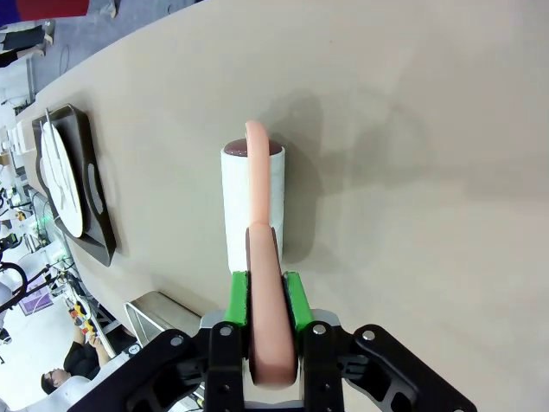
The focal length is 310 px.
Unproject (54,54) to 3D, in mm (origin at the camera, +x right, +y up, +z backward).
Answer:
(-2594, 1797, -2741)

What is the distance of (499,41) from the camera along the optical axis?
0.12m

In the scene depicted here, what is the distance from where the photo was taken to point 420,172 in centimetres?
17.6

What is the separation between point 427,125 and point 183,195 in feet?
0.81

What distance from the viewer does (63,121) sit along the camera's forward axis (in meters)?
0.49

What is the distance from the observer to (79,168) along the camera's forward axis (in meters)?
0.49

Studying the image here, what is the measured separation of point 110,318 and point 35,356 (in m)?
2.49

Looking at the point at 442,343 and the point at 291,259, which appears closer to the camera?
the point at 442,343

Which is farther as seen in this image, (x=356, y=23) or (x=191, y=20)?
(x=191, y=20)

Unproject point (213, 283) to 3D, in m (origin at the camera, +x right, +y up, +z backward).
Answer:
(-0.071, -0.089, -0.350)

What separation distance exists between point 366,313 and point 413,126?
15.0 centimetres

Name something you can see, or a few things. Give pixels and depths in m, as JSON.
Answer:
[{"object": "roller", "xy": [235, 206], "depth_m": 0.205}]

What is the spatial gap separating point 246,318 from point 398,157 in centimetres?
13.2

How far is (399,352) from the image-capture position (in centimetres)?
9.0

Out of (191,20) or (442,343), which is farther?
(191,20)

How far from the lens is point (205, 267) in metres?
0.35

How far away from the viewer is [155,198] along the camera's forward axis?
36.3 cm

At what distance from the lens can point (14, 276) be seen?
4.317 feet
